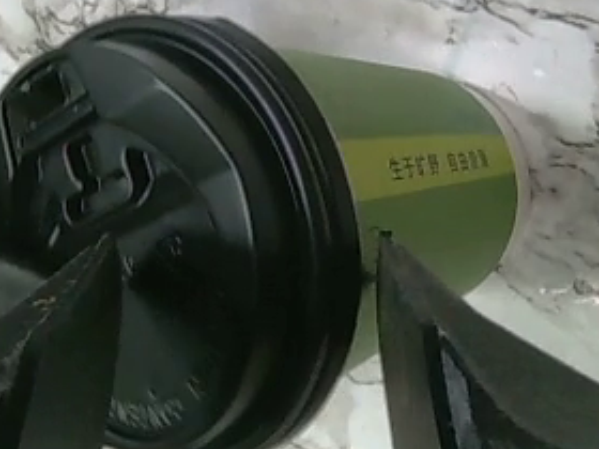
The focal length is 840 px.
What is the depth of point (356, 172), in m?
0.16
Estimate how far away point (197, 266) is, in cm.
14.4
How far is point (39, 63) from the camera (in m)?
0.17
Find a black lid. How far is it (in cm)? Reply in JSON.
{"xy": [163, 135], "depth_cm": 14.5}
